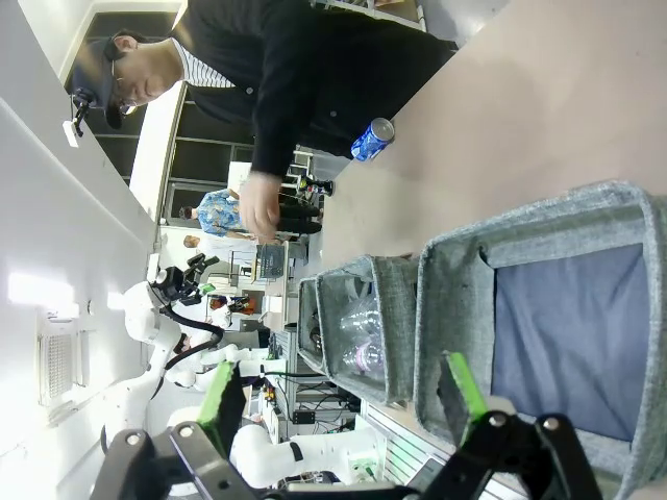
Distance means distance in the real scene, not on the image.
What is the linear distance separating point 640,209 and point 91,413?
4172mm

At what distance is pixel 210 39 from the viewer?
67.2cm

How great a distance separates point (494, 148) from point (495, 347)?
0.804 ft

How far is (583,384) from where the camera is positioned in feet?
0.89

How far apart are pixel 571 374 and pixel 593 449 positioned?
0.250ft

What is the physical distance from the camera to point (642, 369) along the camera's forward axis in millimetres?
213

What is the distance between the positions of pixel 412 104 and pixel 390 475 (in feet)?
2.98

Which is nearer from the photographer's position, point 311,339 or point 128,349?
point 311,339

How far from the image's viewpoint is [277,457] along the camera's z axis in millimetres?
899

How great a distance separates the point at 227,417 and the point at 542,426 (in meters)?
0.10

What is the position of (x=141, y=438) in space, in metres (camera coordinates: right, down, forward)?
(-0.055, 0.051, 0.088)

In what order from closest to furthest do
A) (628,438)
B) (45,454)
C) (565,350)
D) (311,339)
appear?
(628,438), (565,350), (311,339), (45,454)

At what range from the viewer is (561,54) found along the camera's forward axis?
12.17 inches

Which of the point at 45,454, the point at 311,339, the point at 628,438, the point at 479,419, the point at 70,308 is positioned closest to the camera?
the point at 479,419

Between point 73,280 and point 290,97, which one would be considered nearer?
point 290,97

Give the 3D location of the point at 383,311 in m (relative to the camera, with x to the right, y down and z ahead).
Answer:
(0.066, 0.074, 0.500)

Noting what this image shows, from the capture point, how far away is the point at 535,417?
0.32 m

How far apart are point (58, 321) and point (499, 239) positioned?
10.823 feet

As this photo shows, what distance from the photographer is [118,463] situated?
0.254 ft

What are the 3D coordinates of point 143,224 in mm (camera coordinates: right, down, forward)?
(-2855, -488, 5104)

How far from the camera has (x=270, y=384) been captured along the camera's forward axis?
109.87 inches

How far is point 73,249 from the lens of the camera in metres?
2.85

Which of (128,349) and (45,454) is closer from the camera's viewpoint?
(45,454)
